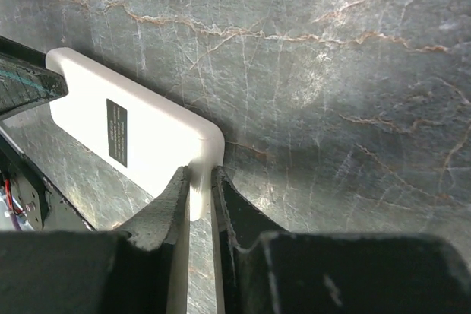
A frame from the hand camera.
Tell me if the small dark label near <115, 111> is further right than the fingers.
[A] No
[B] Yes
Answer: [A] No
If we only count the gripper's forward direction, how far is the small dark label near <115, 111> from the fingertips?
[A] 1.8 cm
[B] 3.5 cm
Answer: [B] 3.5 cm
